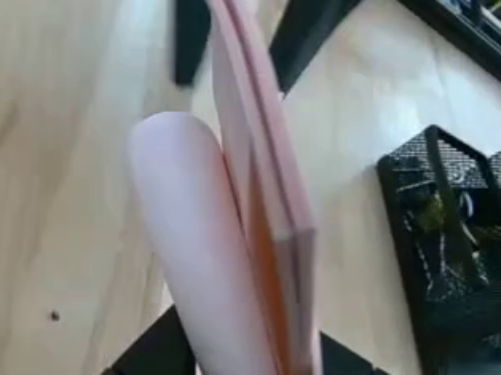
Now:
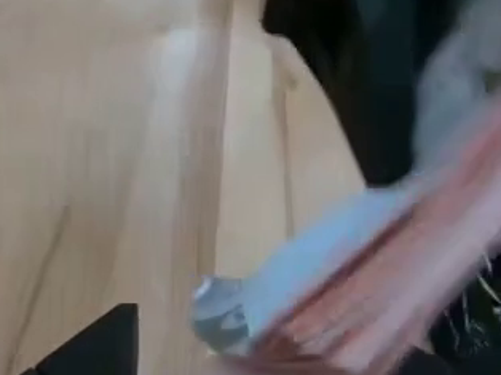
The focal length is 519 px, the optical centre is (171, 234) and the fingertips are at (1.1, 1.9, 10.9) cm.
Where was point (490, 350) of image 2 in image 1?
[464, 295]
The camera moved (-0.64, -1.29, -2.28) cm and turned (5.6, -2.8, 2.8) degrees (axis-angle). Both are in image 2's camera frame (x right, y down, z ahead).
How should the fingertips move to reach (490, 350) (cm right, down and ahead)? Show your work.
In image 1: (464, 295)
Lens distortion: small
Without the rotation = (464, 295) rotated by (-5.6, 2.8, -2.8) degrees = (507, 334)
Shift in x = 507 - 490 = 17 px
Pixels from centre = 507 - 171 = 336 px
Depth = (focal length × move right - pixels from centre × move ahead) / shift = (519 × (-0.64) - 336 × (-2.28)) / 17 = (-332.16 - (-766.08)) / 17 = 433.92 / 17 = 25.5 cm
Right of the camera = (x - centre x) × depth / focal length = (490 - 171) × 25.5 / 519 = 15.7 cm
Down from the camera = (y - centre y) × depth / focal length = (350 - 234) × 25.5 / 519 = 5.7 cm
From the fingertips = (right, down, depth) - fingertips = (15.7, 5.7, 25.5) - (1.1, 1.9, 10.9) = (14.6, 3.8, 14.6) cm
Between the fingers? no
